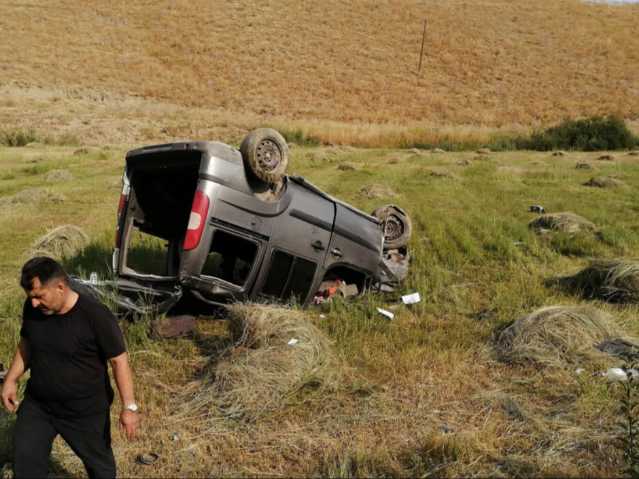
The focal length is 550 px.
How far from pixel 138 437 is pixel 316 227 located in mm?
3079

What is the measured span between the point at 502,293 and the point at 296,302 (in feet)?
9.65

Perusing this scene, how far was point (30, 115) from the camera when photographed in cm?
3259

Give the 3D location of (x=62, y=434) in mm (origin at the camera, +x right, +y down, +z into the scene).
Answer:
(-1505, 1144, 3160)

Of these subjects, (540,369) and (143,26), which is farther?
(143,26)

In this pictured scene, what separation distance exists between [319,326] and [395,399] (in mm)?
1617

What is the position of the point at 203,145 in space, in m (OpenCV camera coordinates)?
(-1.18, -0.95, 5.53)

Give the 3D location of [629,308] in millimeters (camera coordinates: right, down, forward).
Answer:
(3755, 841, 6884)

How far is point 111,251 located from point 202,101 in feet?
115

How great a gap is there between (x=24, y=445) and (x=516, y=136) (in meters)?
31.6

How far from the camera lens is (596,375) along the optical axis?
17.2 feet

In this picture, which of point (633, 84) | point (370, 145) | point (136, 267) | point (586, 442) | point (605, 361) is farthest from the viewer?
point (633, 84)

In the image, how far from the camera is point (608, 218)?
1216cm

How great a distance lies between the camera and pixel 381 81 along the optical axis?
48.4 metres

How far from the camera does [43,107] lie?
117 feet

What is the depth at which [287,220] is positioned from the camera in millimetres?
6095

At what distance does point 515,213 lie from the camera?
12918 millimetres

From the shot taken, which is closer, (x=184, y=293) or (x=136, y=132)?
(x=184, y=293)

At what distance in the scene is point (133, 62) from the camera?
153ft

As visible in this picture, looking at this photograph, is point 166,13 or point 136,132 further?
point 166,13

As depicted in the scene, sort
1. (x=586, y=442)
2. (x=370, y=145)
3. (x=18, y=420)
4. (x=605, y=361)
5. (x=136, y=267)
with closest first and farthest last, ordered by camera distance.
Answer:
(x=18, y=420)
(x=586, y=442)
(x=605, y=361)
(x=136, y=267)
(x=370, y=145)

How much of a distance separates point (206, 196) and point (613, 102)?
48.1 m

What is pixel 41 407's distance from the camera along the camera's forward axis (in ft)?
10.4
